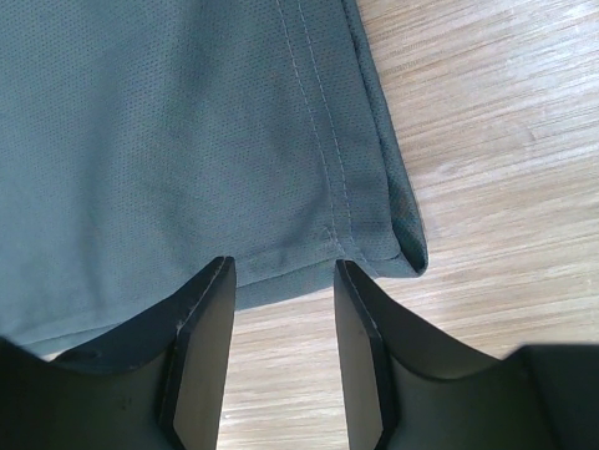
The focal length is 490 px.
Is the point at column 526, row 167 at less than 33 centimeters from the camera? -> yes
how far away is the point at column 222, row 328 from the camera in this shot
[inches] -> approx. 4.8 inches
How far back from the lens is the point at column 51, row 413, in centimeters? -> approx. 4.4 centimeters
